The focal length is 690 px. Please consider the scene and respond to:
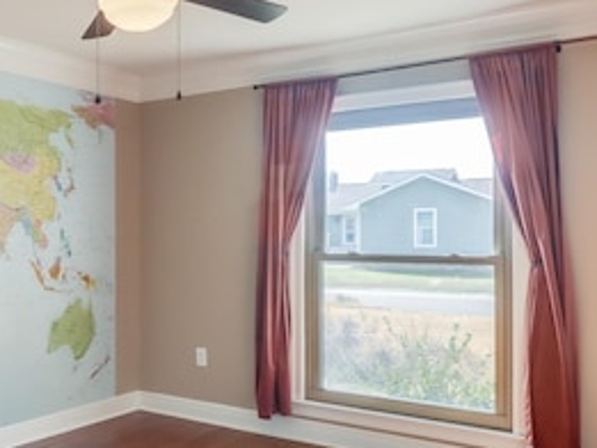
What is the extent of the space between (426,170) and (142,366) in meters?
2.49

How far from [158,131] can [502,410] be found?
2.94m

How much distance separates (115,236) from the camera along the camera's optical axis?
195 inches

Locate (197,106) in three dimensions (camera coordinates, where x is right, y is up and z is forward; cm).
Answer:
(-75, 86, 501)

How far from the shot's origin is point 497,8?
3969mm

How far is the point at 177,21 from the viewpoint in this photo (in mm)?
3810

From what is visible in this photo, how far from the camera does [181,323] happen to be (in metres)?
5.03

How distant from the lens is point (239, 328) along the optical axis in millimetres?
4844

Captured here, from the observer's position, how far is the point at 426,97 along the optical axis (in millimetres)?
4407

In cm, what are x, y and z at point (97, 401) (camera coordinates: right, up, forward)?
(-144, -128, 473)

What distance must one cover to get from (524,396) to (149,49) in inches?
117

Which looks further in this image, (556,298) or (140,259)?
(140,259)

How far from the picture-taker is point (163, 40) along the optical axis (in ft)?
13.7

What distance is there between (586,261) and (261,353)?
1.90 meters

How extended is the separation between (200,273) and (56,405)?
1.40m

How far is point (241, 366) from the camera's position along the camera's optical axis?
15.8ft

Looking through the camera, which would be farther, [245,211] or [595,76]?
[245,211]

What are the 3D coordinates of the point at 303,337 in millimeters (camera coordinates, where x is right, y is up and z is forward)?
(4, -760, 4713)

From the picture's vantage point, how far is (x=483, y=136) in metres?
4.31

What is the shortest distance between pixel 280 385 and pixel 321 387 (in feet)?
0.93

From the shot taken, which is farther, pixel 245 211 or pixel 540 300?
pixel 245 211
